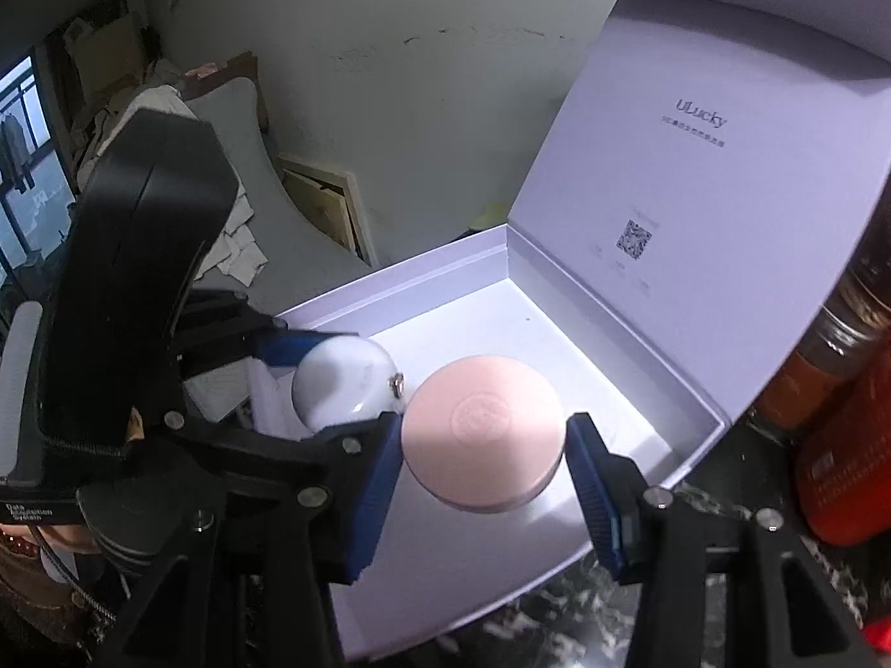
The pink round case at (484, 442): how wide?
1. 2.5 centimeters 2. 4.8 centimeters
2. 4.8 centimeters

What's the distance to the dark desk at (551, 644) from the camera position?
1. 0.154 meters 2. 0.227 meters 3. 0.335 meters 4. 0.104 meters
1. 0.154 meters

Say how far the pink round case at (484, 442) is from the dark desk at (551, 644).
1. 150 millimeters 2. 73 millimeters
1. 150 millimeters

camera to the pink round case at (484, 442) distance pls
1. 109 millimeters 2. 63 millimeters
1. 109 millimeters

